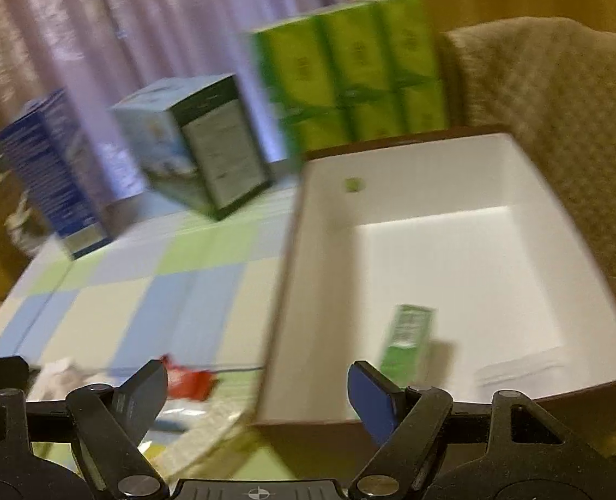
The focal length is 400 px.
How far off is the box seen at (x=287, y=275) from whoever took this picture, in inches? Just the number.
12.6
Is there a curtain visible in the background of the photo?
Yes, a curtain is visible in the background.
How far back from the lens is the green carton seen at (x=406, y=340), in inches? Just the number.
12.3
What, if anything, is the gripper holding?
The gripper does not appear to be holding anything.
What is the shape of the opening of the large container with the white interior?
Roughly rectangular
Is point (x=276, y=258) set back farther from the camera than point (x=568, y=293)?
Yes.
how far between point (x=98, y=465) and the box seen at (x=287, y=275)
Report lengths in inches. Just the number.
10.4
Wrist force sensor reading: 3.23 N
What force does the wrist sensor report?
3.23 N
